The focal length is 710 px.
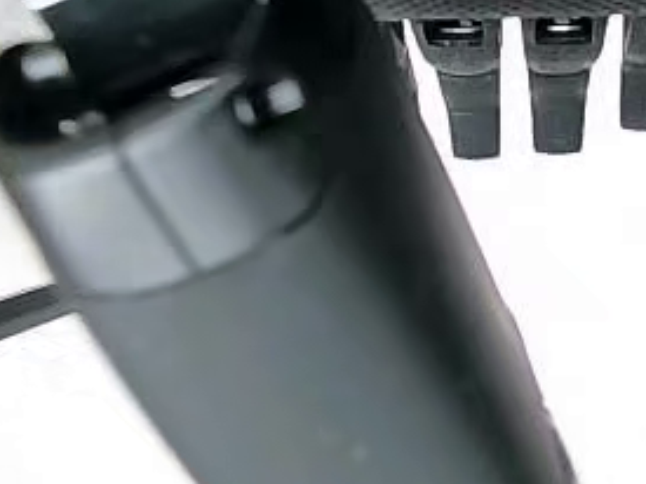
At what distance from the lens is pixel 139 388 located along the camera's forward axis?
0.071 m

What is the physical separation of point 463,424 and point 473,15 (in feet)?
0.160

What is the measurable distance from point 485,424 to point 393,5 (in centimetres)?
4.9

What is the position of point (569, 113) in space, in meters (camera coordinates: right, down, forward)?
(0.058, -0.030, 0.158)

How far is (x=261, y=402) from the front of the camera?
6.9cm

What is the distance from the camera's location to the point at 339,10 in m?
0.061

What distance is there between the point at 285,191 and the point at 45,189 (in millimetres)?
18

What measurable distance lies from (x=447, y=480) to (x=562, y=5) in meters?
0.055

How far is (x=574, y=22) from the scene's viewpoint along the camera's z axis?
12.5 cm

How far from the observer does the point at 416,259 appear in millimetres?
67

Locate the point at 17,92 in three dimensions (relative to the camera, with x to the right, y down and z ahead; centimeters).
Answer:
(-2.3, -1.2, 6.1)

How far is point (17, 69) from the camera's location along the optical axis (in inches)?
2.48

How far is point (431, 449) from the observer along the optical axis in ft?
0.241

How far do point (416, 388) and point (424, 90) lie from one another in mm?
180

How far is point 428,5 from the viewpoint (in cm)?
8.2

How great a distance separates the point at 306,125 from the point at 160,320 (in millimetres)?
21

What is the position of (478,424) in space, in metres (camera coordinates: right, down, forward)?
(0.017, 0.020, 0.075)

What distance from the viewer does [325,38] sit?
0.060m
